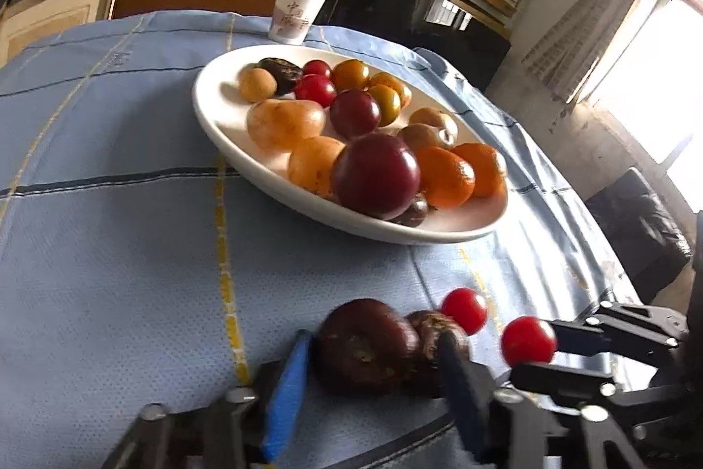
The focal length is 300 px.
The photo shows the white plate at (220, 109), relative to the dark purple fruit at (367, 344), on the left.
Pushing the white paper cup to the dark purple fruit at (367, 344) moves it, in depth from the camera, closer
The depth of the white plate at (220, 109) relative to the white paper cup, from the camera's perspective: closer.
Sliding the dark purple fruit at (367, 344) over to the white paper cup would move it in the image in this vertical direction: up.
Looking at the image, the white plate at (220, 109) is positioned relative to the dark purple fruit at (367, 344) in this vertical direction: up.
